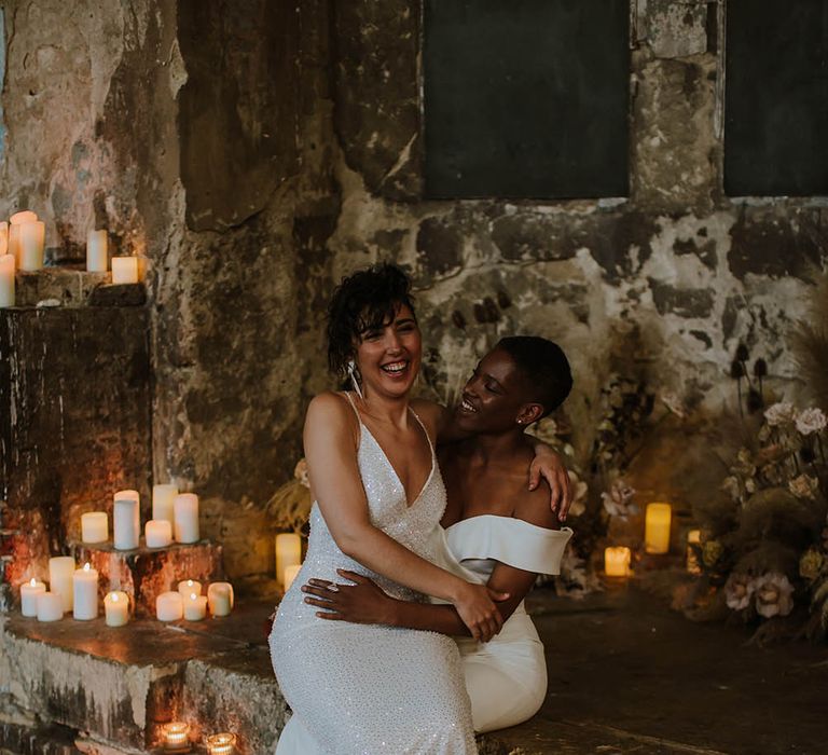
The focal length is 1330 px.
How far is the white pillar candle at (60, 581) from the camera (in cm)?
391.8
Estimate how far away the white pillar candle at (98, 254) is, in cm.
411.3
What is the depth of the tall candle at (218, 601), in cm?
396.5
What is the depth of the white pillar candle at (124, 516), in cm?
395.7
